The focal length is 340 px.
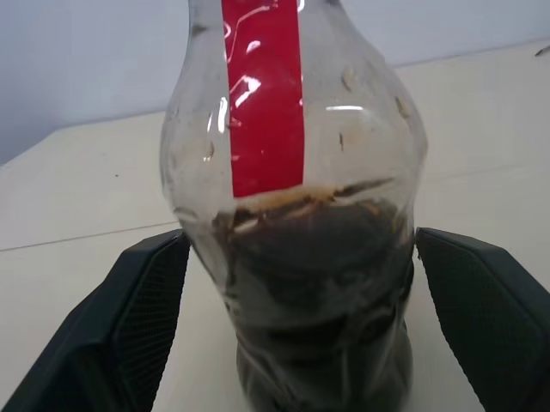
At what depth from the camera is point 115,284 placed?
2.61 inches

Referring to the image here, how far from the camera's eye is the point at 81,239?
0.26m

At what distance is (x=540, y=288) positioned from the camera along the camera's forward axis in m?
0.06

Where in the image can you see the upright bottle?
[296,215]

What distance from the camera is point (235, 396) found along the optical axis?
10.5cm

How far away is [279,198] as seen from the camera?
109 millimetres

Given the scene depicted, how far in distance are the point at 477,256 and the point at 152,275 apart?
0.230 feet

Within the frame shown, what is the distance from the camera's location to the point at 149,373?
2.71 inches

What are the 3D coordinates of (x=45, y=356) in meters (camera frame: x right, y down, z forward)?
(-0.039, 0.026, 0.057)

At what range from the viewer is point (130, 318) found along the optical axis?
0.06m

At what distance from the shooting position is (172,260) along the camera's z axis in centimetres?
8.3

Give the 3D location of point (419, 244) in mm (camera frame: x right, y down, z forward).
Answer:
(43, 11, 101)

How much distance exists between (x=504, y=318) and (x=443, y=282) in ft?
0.07
